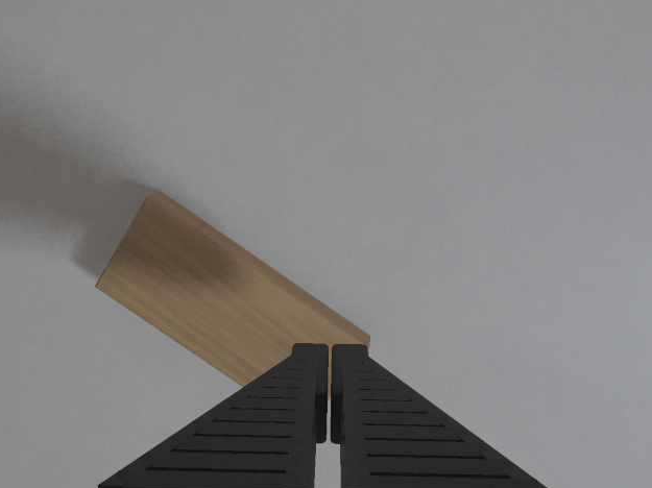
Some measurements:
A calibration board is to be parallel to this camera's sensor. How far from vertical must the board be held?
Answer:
About 75 degrees.
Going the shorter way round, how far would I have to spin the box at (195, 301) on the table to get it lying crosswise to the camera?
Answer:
About 34 degrees.
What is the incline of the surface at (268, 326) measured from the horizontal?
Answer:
About 0 degrees.
